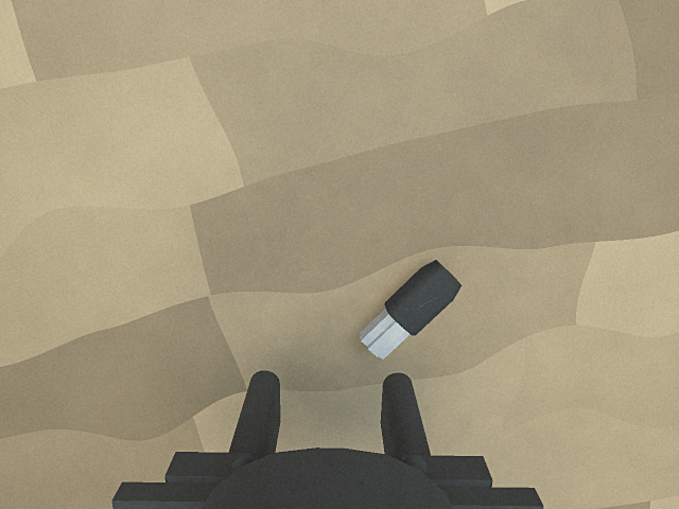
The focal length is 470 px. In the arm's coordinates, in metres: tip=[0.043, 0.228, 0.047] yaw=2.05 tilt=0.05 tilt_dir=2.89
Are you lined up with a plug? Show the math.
Plug: pixel (411, 309)
Going straight down, the gripper lands at: (328, 346)
Gap right in the picture ≈ 0.028 m
Gap up in the picture ≈ 0.021 m
Picture right, in the arm's axes = (cos(yaw), sin(yaw)) = (cos(2.05), sin(2.05)) = (-0.461, 0.887)
Picture up, in the arm's axes = (-sin(yaw), cos(yaw)) = (-0.887, -0.461)
Move = gap right · picture right + gap up · picture up = 0.028 · (-0.461, 0.887) + 0.021 · (-0.887, -0.461) = (-0.032, 0.015) m
Goal = tip + move = (0.043, 0.228) + (-0.032, 0.015) = (0.011, 0.243) m
Length of the move = √((-0.032)² + 0.015²) = 0.035 m
Lined up (within 0.02 m)? 0.035 ≥ 0.02, so no
